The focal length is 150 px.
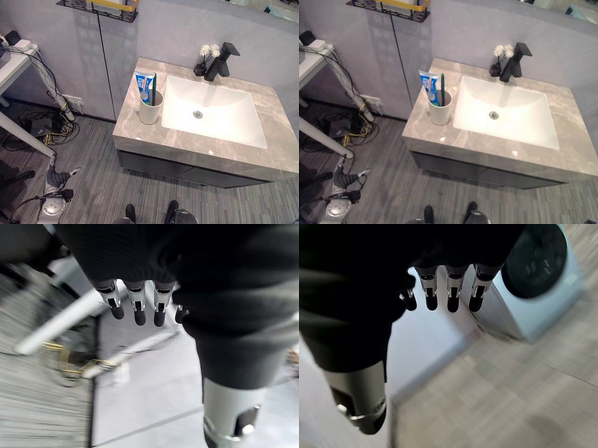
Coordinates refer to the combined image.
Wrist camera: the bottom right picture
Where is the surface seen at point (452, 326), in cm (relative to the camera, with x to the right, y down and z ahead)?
(10.0, -14.2, 130.5)

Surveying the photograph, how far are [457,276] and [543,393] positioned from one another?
0.759 meters

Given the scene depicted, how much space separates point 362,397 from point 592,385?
0.829m

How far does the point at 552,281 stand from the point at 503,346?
48.0cm

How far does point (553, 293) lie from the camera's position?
2.872 ft

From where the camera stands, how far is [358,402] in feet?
0.303

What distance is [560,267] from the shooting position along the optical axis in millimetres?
862

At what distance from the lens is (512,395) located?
0.744 metres

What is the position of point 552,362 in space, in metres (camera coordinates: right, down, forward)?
(0.575, 0.106, 0.762)

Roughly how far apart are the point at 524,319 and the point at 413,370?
3.014ft

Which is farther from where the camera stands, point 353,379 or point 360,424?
point 360,424

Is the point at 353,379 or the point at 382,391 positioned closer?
the point at 353,379

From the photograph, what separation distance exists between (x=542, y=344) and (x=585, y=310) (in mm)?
338

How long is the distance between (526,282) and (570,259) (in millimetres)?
323

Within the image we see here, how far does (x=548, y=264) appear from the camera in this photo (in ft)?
2.762

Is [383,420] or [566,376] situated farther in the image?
[566,376]

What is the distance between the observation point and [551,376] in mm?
714

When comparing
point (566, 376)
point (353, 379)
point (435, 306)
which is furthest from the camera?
point (566, 376)

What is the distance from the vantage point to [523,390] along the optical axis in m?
0.735

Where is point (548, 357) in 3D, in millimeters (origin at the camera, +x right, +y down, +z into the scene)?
(582, 81, 805)

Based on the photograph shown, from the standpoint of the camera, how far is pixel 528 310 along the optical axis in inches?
33.75

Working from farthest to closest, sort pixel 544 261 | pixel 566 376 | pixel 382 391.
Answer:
pixel 544 261 → pixel 566 376 → pixel 382 391

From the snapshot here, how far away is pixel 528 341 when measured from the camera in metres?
0.910
